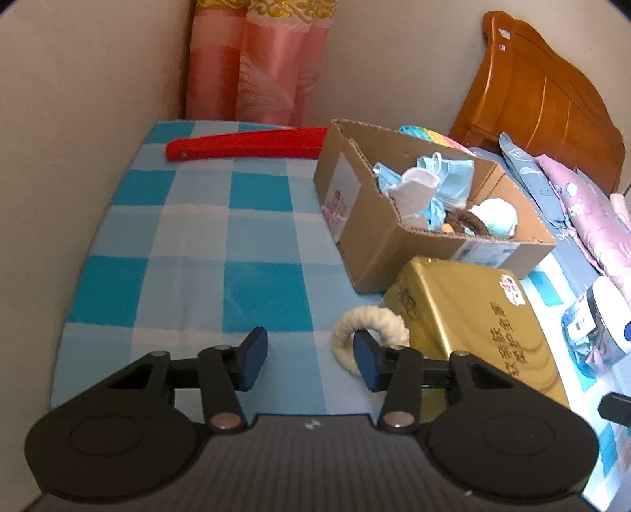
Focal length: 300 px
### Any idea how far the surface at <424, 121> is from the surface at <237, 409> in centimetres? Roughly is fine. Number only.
127

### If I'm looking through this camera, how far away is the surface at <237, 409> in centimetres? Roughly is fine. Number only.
6

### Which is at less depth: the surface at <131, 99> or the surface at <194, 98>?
surface at <131, 99>

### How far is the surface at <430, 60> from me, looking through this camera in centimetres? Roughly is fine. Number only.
84

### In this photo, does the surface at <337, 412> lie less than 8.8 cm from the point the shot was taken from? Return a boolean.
False

